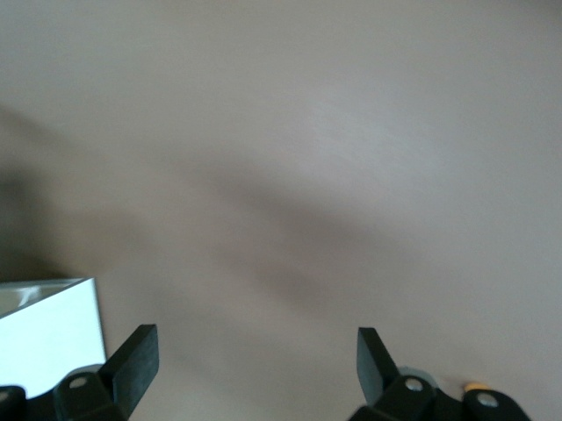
> Is the point at 65,350 at a shallower depth than the point at 465,407?
no
> Any idea how far the point at 140,226 is from the point at 289,192? Give it in mm.
215
> What's the distance from my viewpoint to the point at 495,177? Give it in mm.
394
> For the log: distance between the point at 494,364 and the point at 65,350? Give it in mm.
555
> depth from camera for the point at 140,226
Give it in mm.
473
> So how far away from us is the point at 289,192 in this picture? Give it in mm.
434
> Taking depth into account, what's the distance between the point at 495,177 and the point at 465,407? Give it in mm.
369
> What distance is the point at 494,364 from the camera at? Give it in mm.
426
